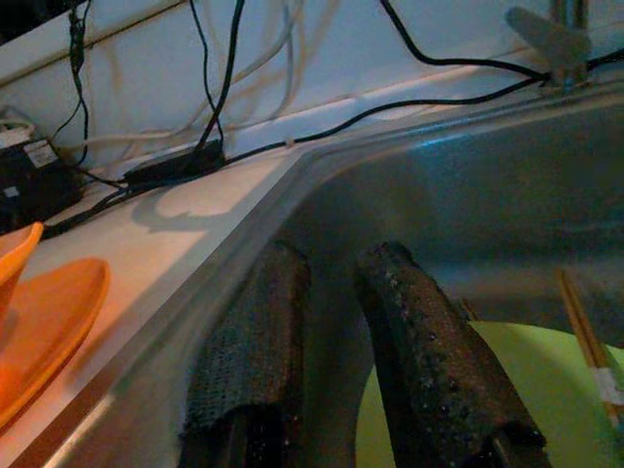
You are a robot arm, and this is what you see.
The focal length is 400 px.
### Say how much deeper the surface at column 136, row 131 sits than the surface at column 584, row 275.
Around 20.6 cm.

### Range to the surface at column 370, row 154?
Around 37.5 cm.

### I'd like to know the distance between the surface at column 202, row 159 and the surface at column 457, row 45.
Around 32.7 cm.

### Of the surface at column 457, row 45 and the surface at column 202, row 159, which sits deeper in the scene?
The surface at column 202, row 159.

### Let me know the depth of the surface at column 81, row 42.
Around 45.6 cm.

